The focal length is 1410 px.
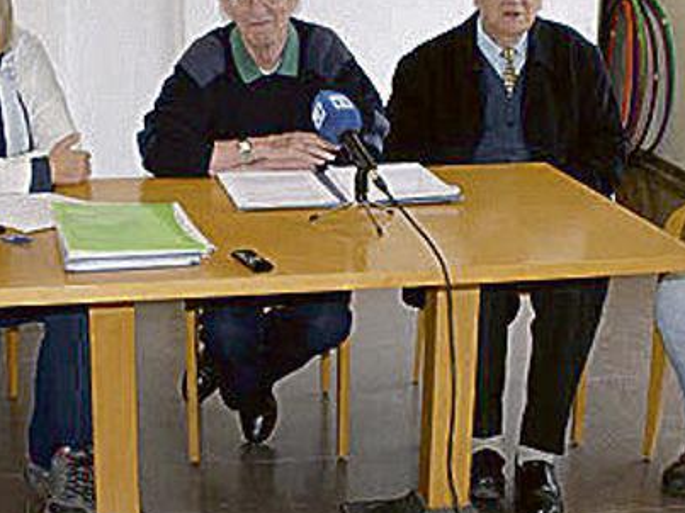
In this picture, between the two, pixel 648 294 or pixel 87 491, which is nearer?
pixel 87 491

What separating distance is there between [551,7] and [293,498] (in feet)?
8.05

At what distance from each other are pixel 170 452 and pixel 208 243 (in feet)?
3.65

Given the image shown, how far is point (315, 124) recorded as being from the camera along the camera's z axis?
2.95 metres

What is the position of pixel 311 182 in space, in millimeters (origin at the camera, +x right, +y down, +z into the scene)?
(-63, -152, 2907)

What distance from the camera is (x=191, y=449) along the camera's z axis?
3.38 meters

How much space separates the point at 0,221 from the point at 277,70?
92 cm

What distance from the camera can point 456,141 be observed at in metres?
3.31

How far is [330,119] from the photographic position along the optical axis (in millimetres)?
2750

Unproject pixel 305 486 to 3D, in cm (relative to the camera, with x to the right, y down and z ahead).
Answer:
(-9, 53, 326)

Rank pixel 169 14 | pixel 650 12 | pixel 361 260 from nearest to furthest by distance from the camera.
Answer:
pixel 361 260 → pixel 169 14 → pixel 650 12

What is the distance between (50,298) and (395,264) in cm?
58

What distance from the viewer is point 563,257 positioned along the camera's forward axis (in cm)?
246

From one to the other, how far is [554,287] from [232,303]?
742 millimetres

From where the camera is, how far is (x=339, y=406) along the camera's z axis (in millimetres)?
3450

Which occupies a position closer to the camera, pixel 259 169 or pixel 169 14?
pixel 259 169

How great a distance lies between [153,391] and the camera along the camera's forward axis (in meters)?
3.81

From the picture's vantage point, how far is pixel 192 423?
3.36m

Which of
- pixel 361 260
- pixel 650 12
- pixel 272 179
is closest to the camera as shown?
pixel 361 260

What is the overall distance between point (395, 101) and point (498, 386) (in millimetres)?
714

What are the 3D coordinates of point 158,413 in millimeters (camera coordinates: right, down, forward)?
(-478, 409, 3666)

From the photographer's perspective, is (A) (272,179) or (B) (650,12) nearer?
(A) (272,179)

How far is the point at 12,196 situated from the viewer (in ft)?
9.26
